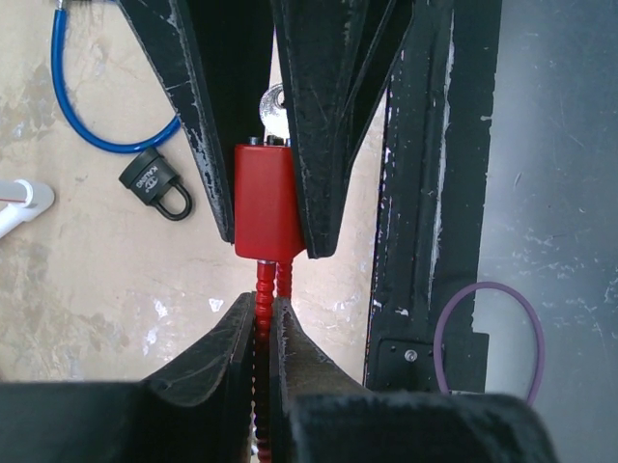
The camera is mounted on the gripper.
Operator: To bring the black padlock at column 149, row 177 to the red lock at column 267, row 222, should the robot move it toward the left or the right side of the image?
Robot: right
Operator: The red lock stays put while the black padlock is moved to it. Is that move closer to the camera or farther from the camera?
Robot: closer
